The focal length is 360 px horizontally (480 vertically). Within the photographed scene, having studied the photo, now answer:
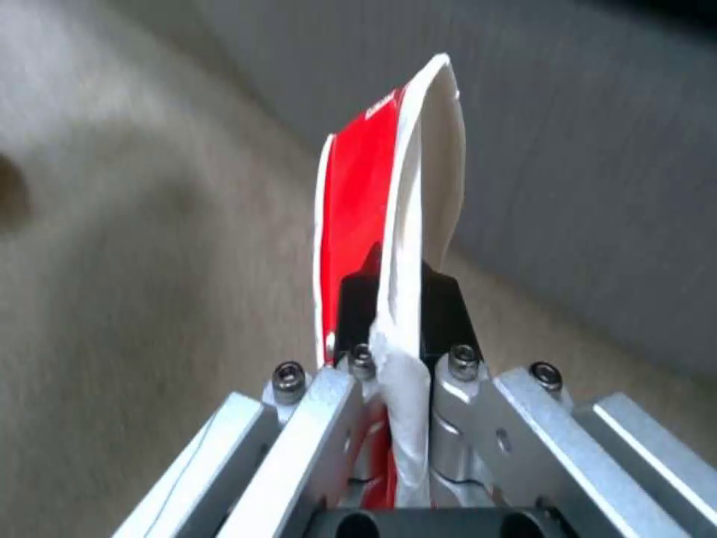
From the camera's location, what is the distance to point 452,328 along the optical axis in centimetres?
10.7

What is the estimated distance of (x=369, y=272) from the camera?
0.418 feet

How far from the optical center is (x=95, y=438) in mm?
267

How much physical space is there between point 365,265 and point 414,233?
0.03 meters

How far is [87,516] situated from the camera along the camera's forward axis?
0.801 ft

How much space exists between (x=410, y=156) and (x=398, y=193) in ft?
0.04

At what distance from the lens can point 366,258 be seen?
12.8cm

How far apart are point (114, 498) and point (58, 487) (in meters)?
0.04

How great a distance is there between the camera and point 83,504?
0.25 meters

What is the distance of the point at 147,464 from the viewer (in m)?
0.26

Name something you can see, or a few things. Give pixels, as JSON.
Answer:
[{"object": "packet", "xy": [388, 217]}]

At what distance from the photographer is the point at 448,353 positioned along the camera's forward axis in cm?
9.8

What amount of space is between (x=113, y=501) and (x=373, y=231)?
24.8 cm

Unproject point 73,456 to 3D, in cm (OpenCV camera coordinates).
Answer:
(-20.8, 10.3, 26.0)

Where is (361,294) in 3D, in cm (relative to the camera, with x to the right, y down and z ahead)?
(0.0, 0.6, 11.8)
